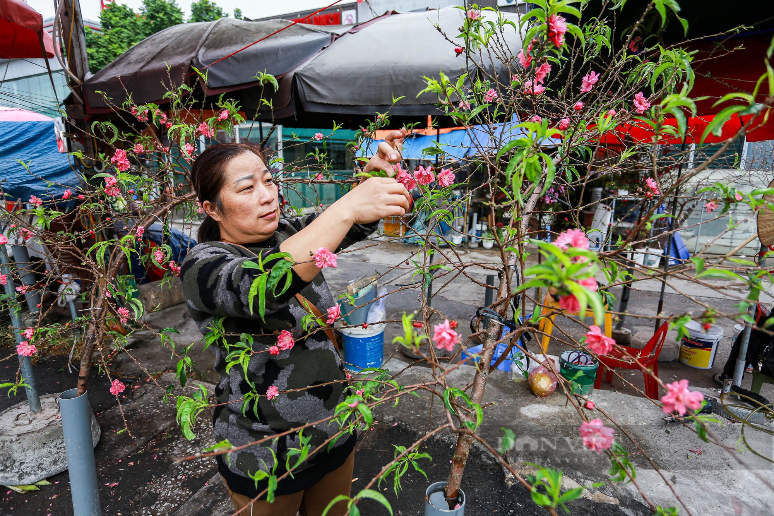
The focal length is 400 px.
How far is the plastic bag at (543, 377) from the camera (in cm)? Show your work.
Edge pixels: (547, 357), (547, 396)
True span ≈ 31.9 cm
Span in the image = 396 - 357 = 39 px
Distance from the camera = focal length · true span / span in the image = 400 · 31.9 / 39 = 327.2 cm
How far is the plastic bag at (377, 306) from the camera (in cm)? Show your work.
Edge pixels: (380, 292), (378, 322)
True span ≈ 28.2 cm
Span in the image = √((380 - 378)² + (322 - 292)²) = 30 px
Distance from the camera = focal length · true span / span in the image = 400 · 28.2 / 30 = 376.0 cm
